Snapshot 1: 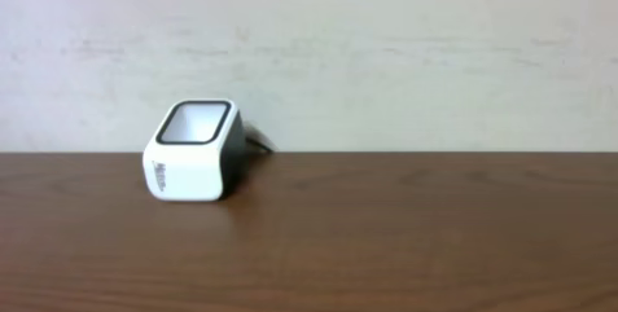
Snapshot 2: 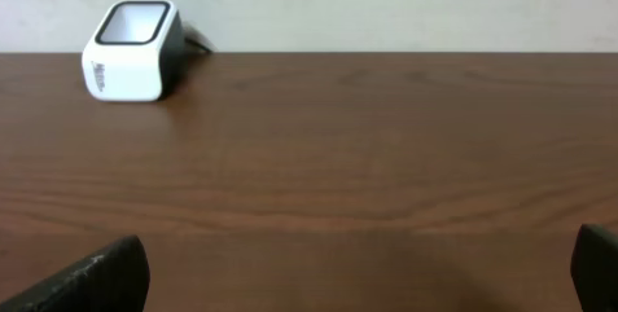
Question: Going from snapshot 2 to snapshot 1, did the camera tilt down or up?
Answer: up

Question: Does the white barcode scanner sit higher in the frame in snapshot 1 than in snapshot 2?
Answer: no

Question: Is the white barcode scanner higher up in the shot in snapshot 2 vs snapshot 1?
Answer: yes

